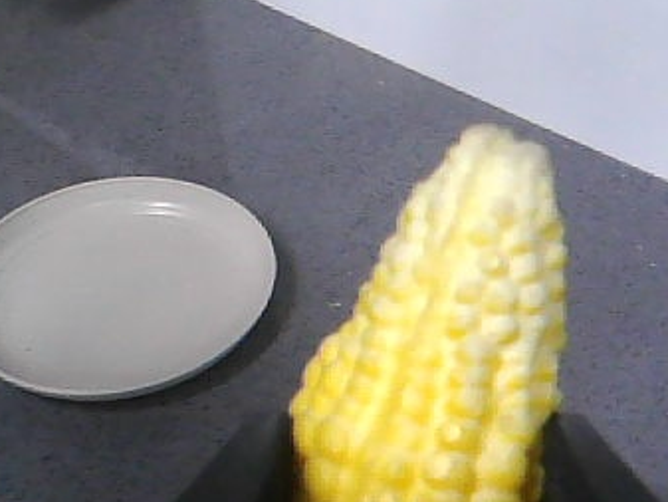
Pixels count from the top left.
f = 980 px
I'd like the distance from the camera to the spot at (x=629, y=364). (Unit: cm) I'd say 61.0 centimeters.
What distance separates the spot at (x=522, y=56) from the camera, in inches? Close to 30.9 inches.
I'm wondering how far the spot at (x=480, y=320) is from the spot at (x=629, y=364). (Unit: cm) Best guess: 53.6 centimeters.
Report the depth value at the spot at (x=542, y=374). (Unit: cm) It's roughly 10.8 centimeters from the lens.
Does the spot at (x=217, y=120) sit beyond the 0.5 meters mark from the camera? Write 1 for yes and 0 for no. 1
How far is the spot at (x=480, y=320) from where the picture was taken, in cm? About 10.6 centimeters from the camera.
